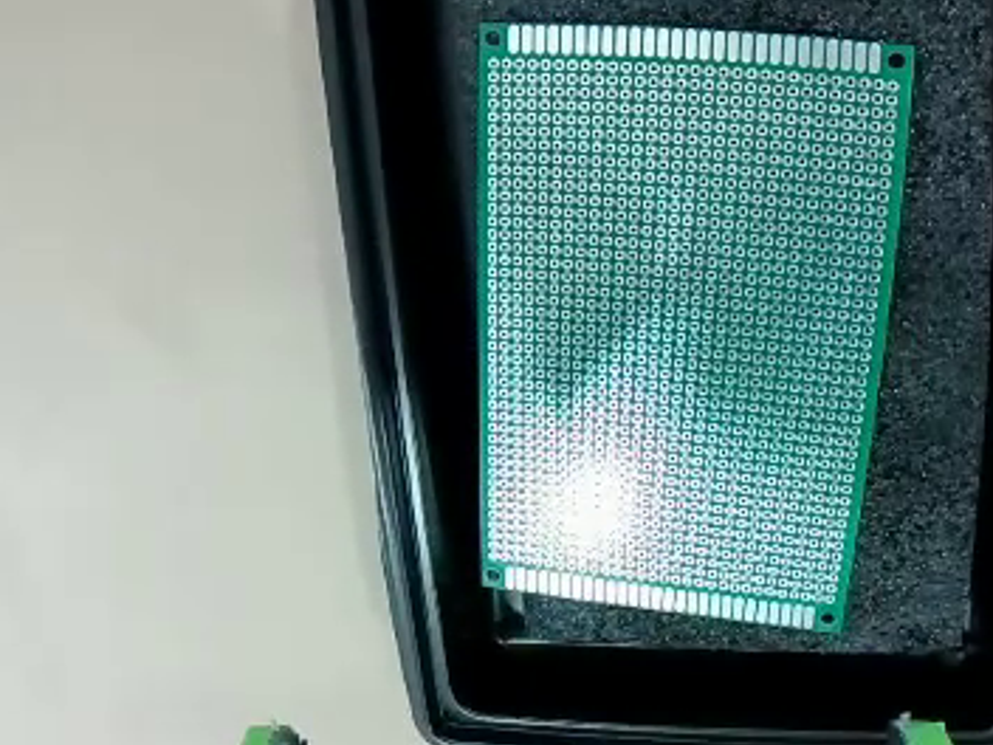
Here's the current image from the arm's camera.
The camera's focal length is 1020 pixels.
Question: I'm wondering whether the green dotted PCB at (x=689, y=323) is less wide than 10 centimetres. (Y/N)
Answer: Y

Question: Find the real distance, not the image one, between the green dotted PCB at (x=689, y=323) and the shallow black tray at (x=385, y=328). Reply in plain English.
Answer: About 5.9 centimetres apart.

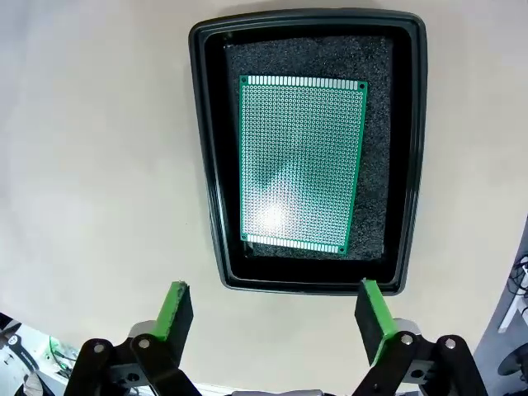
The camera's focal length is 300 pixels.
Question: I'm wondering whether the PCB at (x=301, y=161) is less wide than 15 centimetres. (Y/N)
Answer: Y

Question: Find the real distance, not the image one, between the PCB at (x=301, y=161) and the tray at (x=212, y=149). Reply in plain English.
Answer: About 5.9 centimetres apart.

